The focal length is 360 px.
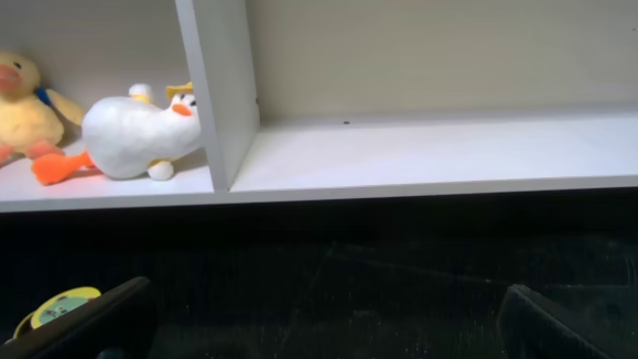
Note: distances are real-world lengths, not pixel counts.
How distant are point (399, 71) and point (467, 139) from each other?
4.79 inches

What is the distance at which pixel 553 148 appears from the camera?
350 millimetres

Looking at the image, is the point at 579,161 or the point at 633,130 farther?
the point at 633,130

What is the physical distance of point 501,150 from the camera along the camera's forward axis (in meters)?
0.352

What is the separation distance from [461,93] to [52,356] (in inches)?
18.35

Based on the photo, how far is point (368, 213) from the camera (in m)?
0.426

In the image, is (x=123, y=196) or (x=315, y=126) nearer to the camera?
(x=123, y=196)

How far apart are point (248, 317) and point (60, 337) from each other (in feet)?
0.838

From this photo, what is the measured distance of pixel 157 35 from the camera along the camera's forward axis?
405 mm

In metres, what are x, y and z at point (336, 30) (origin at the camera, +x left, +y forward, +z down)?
(-0.021, 0.416, -0.173)

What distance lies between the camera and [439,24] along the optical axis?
0.411 metres

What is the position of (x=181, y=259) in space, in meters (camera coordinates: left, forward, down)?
(0.143, 0.380, 0.083)

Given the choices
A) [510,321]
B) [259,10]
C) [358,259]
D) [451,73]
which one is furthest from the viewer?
[451,73]

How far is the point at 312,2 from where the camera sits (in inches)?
15.86

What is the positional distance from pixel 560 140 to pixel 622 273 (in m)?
0.137

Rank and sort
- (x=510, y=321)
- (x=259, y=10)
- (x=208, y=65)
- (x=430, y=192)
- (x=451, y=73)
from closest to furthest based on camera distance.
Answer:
(x=510, y=321), (x=208, y=65), (x=430, y=192), (x=259, y=10), (x=451, y=73)

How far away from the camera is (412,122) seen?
428 mm

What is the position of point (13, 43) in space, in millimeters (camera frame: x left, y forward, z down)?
(341, 410, -152)

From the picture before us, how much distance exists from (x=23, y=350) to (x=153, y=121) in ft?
0.935

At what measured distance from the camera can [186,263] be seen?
374 millimetres

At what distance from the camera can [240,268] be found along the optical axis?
36.1cm

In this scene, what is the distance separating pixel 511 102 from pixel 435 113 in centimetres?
10.1

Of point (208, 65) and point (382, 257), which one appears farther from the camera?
point (382, 257)
